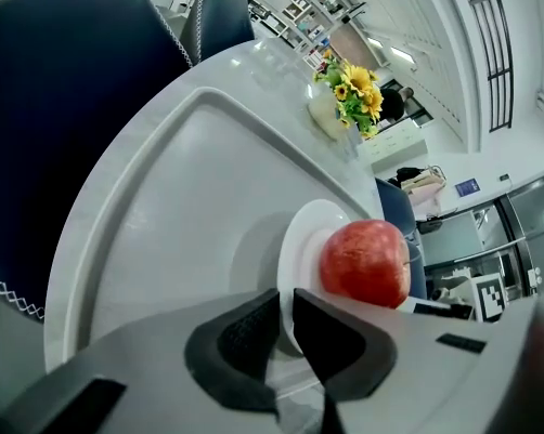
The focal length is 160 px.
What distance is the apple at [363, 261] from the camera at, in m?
I'd estimate 0.110 m.
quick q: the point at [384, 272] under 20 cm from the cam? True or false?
True
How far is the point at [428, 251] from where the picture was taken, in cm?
The camera is 213.8 cm from the point at [428, 251].
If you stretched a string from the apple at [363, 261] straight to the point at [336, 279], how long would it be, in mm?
Best guess: 26 mm.
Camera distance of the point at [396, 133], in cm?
The point at [396, 133] sits about 281.4 cm away.
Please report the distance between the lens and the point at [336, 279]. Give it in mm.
Approximately 120 mm.
